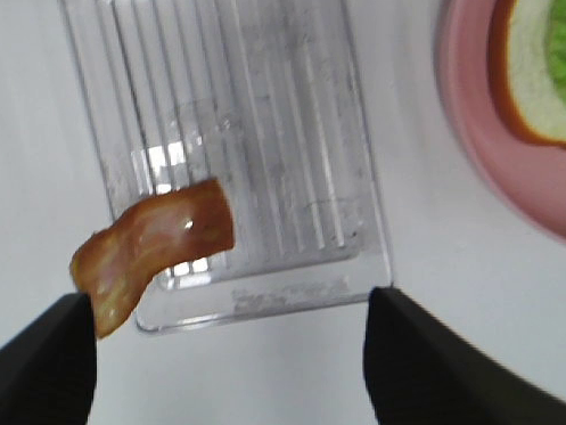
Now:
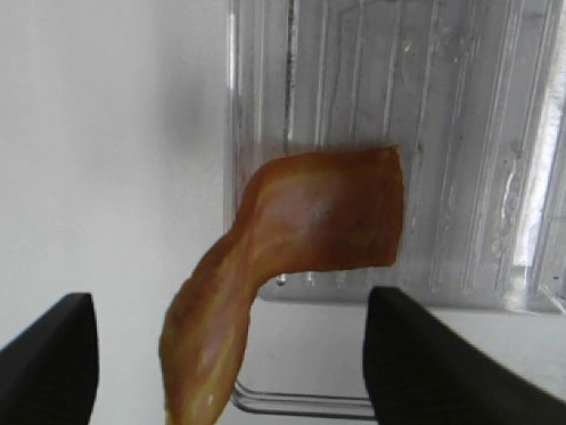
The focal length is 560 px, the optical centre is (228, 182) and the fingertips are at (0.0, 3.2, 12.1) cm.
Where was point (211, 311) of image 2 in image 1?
[102, 263]
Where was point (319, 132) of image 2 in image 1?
[172, 182]
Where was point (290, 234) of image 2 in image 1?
[168, 242]
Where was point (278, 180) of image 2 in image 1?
[150, 210]
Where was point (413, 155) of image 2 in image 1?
[227, 182]
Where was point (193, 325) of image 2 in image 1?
[90, 266]
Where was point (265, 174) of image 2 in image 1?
[139, 206]
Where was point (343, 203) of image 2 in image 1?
[195, 217]
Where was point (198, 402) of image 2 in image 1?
[103, 310]
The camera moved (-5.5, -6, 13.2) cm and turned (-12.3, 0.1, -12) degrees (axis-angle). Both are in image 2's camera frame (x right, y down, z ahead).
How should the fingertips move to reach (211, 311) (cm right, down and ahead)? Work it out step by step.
Same point in image 1: (102, 263)
Lens distortion: small
With the camera's turn undone = (102, 263) rotated by (12.3, -0.1, 12) degrees = (100, 115)
Shift in y = 115 - 311 = -196 px
Pixels from centre = 115 - 182 = -67 px
Depth = (focal length * move down - pixels from centre * move ahead) / shift = (560 * (-6) - (-67) * 13.2) / (-196) = (-3360 - (-884.4)) / (-196) = -2475.6 / (-196) = 12.6 cm
Right of the camera = (x - centre x) * depth / focal length = (211 - 228) * 12.6 / 560 = -0.4 cm
Down from the camera = (y - centre y) * depth / focal length = (311 - 182) * 12.6 / 560 = 2.9 cm
Offset = (right, down, depth) - fingertips = (-0.4, 2.9, 12.6) - (0.0, 3.2, 12.1) = (-0.4, -0.3, 0.5) cm
Between the fingers? maybe
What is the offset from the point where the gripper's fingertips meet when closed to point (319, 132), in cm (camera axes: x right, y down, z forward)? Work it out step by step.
Same point in image 1: (172, 182)
Lens distortion: small
With the camera's turn undone = (172, 182) rotated by (12.3, -0.1, 12) degrees = (184, 49)
Shift in x = 184 - 319 = -135 px
Pixels from centre = 184 - 228 = -44 px
Depth = (focal length * move right - pixels from centre * move ahead) / shift = (560 * (-5.5) - (-44) * 13.2) / (-135) = (-3080 - (-580.8)) / (-135) = -2499.2 / (-135) = 18.5 cm
Right of the camera = (x - centre x) * depth / focal length = (319 - 228) * 18.5 / 560 = 3.0 cm
Down from the camera = (y - centre y) * depth / focal length = (132 - 182) * 18.5 / 560 = -1.7 cm
Offset = (right, down, depth) - fingertips = (3.0, -1.7, 18.5) - (0.0, 3.2, 12.1) = (3.0, -4.9, 6.4) cm
Between the fingers? no
